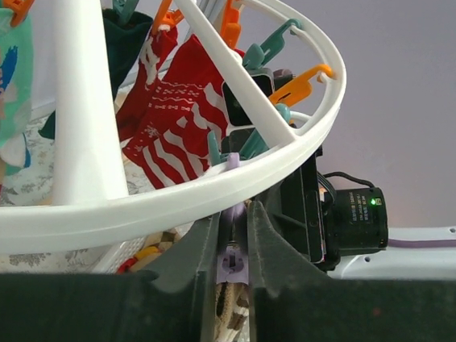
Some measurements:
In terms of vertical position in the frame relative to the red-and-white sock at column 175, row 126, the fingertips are further down.
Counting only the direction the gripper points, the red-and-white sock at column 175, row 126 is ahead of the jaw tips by 0.135 m.
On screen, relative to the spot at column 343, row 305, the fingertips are higher.
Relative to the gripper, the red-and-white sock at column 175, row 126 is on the left.
